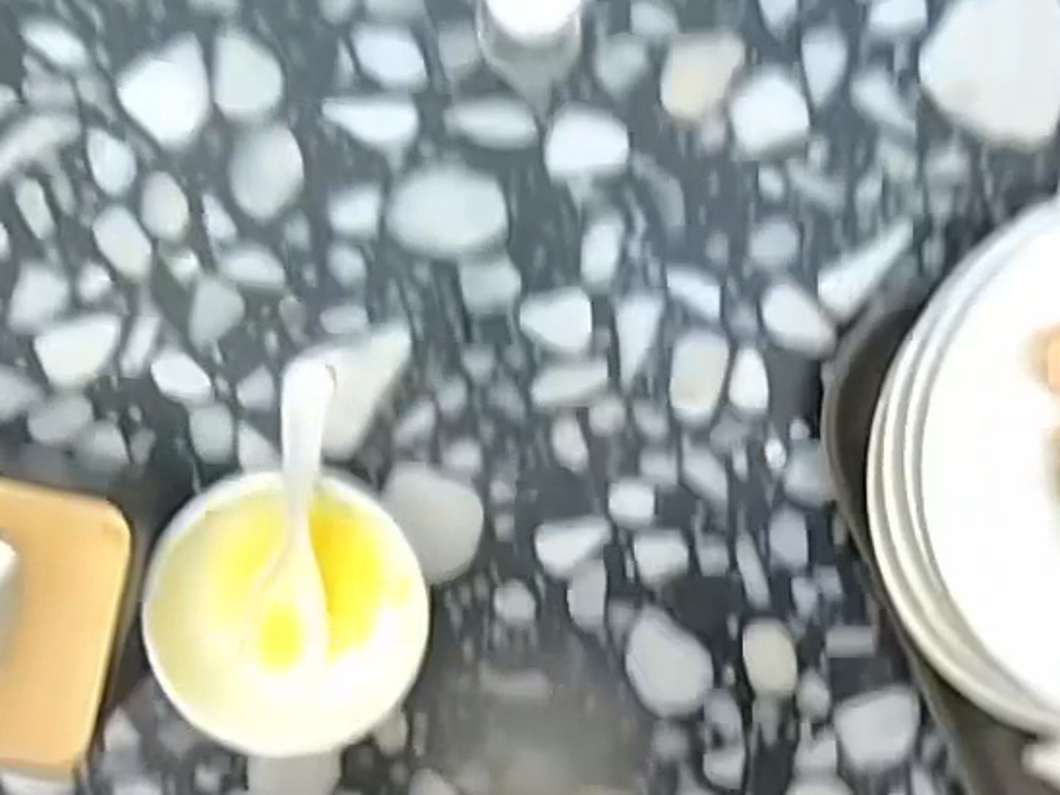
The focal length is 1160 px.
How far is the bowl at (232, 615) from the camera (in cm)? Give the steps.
Opposite edges: (141, 613), (430, 613)
Real span ~ 12.5 cm
Span in the image = 430 - 141 = 289 px
Distance from the camera = focal length * real span / span in the image = 1160 * 12.5 / 289 = 50.2 cm
